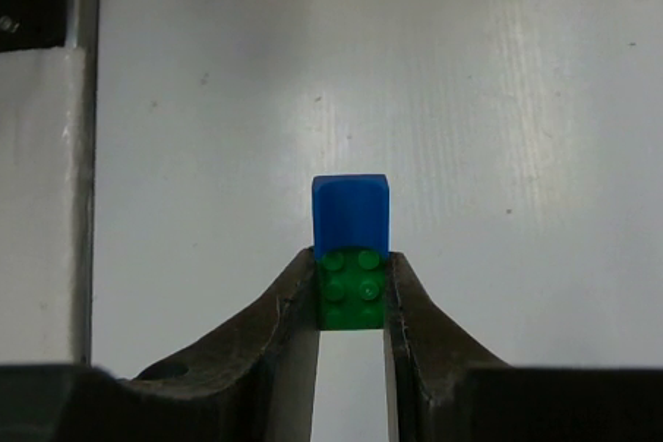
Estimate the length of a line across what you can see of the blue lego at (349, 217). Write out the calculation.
Physical size ≈ 1.6 cm
Edges: (313, 217), (388, 217)
Size in the image = 388 - 313 = 75 px
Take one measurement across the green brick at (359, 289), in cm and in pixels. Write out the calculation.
Physical size ≈ 1.2 cm
Edges: (321, 289), (384, 289)
Size in the image = 384 - 321 = 63 px
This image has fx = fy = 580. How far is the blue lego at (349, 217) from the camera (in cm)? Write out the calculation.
Depth = focal length × physical size / size in the image = 580 × 1.6 / 75 = 12.4 cm
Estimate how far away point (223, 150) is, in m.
0.39
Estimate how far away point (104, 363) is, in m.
0.38
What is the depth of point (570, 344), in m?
0.33
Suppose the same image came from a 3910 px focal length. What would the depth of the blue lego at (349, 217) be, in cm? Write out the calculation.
Depth = focal length × physical size / size in the image = 3910 × 1.6 / 75 = 83.4 cm
